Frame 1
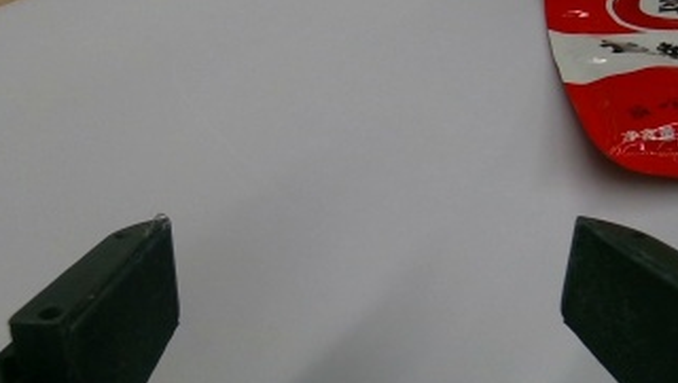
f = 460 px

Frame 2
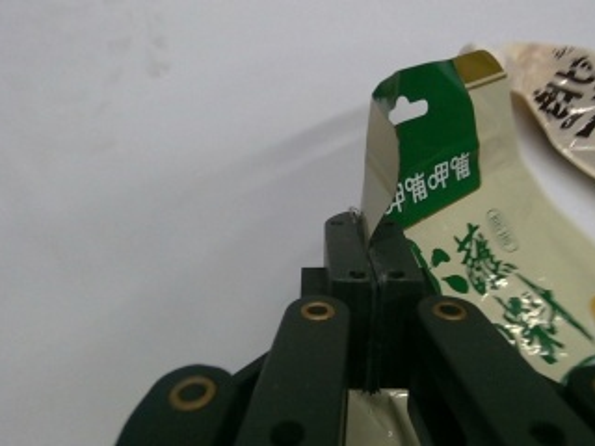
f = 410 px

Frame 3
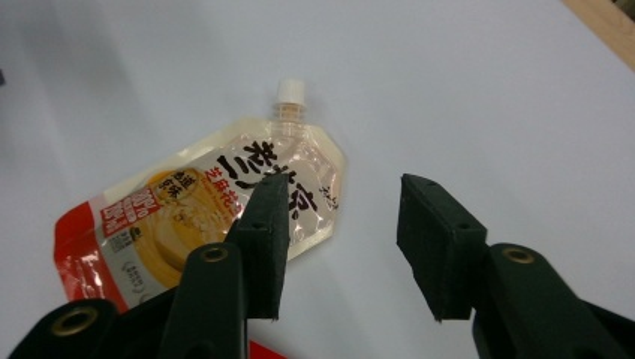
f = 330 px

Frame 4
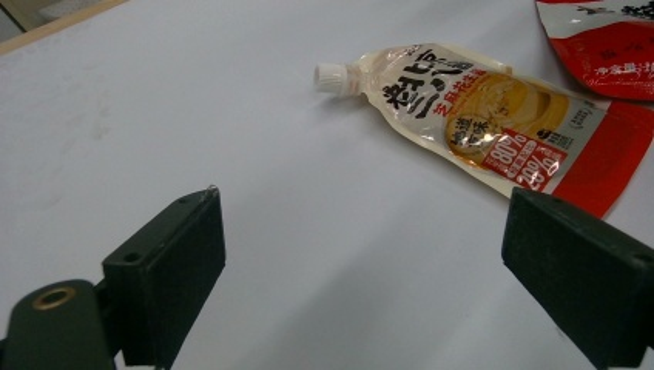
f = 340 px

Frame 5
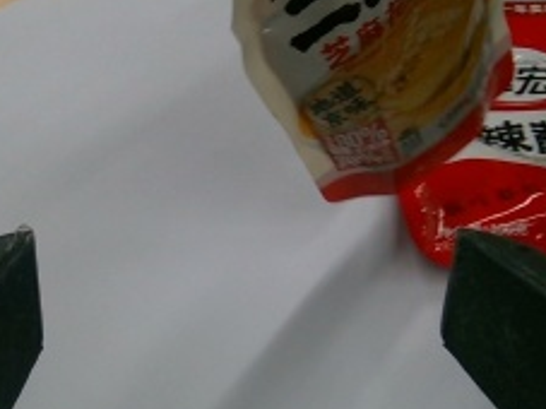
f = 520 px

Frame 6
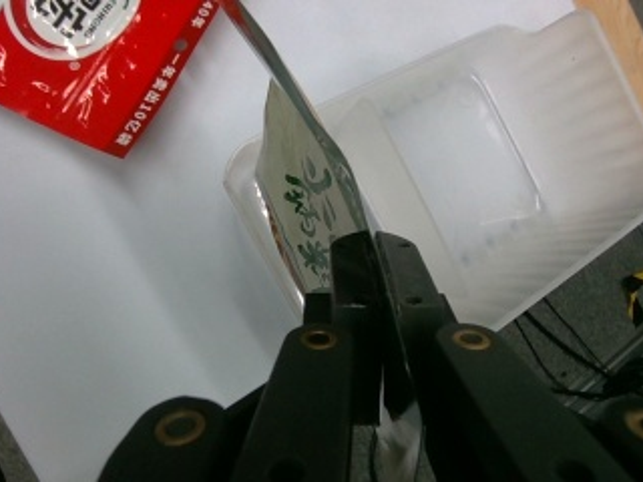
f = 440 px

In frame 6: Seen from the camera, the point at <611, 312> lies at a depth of 114 centimetres.
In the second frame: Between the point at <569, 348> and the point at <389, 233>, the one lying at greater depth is the point at <569, 348>.
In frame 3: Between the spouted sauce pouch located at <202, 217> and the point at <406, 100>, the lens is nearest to the spouted sauce pouch located at <202, 217>.
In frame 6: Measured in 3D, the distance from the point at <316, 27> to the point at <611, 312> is 119 centimetres.
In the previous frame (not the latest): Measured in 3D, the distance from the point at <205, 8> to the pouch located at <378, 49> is 29 centimetres.
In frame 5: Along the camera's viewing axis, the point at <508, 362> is 9 centimetres out.
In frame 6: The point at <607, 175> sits 29 centimetres from the camera.
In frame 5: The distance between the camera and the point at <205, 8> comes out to 41 centimetres.
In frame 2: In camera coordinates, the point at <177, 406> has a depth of 5 centimetres.
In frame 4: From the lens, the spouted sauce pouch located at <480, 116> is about 18 centimetres away.
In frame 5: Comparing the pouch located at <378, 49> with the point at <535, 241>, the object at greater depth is the point at <535, 241>.
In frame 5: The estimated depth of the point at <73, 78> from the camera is 35 centimetres.
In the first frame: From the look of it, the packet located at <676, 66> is 22 centimetres from the camera.
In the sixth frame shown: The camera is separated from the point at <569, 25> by 26 centimetres.
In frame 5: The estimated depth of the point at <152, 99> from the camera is 33 centimetres.
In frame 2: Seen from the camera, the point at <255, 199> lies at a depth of 17 centimetres.
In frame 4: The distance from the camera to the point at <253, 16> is 30 centimetres.
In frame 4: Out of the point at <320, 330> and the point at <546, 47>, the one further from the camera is the point at <546, 47>.
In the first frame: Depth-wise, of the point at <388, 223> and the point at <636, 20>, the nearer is the point at <388, 223>.
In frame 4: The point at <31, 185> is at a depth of 21 centimetres.
